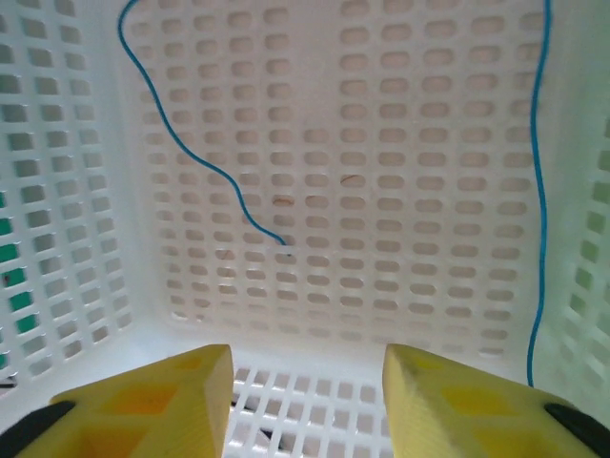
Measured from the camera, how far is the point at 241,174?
6.76 inches

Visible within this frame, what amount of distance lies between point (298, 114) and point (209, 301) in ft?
0.350

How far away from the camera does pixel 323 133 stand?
157 millimetres

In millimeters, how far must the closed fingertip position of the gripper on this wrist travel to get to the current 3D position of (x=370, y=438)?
84

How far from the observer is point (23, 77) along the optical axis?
14.0cm

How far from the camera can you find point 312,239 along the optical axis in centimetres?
17.3

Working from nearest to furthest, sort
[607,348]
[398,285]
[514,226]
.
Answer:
[607,348], [514,226], [398,285]

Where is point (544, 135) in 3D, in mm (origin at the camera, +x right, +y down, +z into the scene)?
(88, -34, 136)

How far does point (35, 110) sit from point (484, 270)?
7.55 inches

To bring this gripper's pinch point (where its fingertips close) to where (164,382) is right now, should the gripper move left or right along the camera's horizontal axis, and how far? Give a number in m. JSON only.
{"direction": "left", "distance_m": 0.028}

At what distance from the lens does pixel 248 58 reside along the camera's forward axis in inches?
6.12

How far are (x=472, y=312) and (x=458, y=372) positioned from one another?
99 millimetres

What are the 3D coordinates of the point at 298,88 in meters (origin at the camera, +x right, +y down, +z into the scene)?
(-0.002, -0.058, 0.154)

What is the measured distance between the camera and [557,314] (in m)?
0.145

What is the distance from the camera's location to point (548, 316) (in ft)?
0.491

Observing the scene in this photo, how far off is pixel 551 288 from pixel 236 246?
0.448ft

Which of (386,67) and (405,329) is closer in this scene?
(386,67)

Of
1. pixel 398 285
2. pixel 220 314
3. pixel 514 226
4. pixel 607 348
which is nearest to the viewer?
pixel 607 348

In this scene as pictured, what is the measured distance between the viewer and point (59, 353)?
16.5cm

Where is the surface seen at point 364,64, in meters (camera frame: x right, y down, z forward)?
(0.024, -0.064, 0.145)

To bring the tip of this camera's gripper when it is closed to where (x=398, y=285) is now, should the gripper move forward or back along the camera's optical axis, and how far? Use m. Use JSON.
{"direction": "forward", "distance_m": 0.075}

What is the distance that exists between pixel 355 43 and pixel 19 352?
18.2 centimetres

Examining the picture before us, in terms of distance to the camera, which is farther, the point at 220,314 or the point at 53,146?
the point at 220,314

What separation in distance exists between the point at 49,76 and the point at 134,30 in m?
0.042

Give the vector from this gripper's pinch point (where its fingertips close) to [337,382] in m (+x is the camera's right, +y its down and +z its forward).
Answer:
(0.015, 0.039, 0.084)

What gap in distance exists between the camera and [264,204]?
0.173 meters
